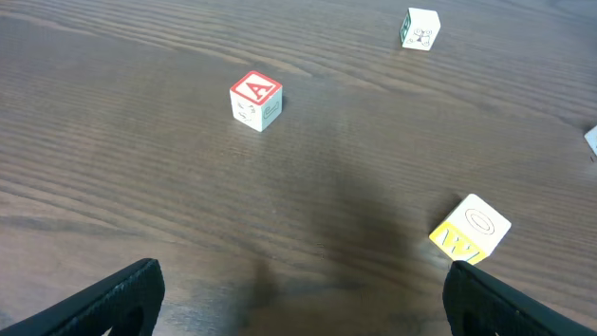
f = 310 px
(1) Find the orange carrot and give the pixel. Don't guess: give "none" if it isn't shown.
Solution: none
(2) Find a yellow-sided block. Give the pixel, then the depth in meters. Don't guess: give "none" if it isn't shown.
Solution: <471, 230>, 0.182 meters
(3) Please report the distance between the lens and the surface at <378, 282>.
Solution: Approximately 0.191 meters.
(4) How much is the distance from the surface at <583, 265> to the surface at <445, 266>?
Solution: Approximately 0.099 meters.
